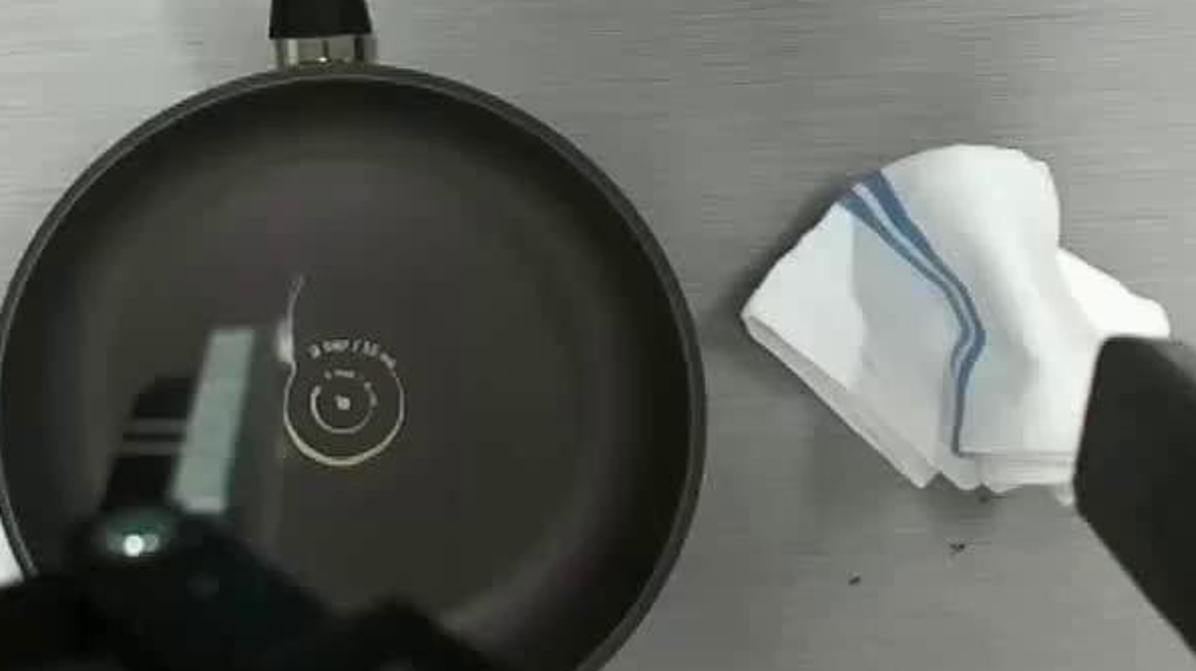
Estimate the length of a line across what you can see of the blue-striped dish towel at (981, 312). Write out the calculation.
Physical size ≈ 13.1 cm
Opposite edges: (866, 438), (1060, 227)
Size in pixels = √((1060 − 866)² + (438 − 227)²) = 287 px
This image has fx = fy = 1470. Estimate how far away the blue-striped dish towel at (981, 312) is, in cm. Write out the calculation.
Distance = focal length × physical size ÷ size in pixels = 1470 × 13.1 ÷ 287 = 67.1 cm
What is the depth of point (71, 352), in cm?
69.2
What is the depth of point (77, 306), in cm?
68.6
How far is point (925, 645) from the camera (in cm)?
70.6
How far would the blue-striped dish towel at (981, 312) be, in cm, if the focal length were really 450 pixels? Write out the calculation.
Distance = focal length × physical size ÷ size in pixels = 450 × 13.1 ÷ 287 = 20.5 cm
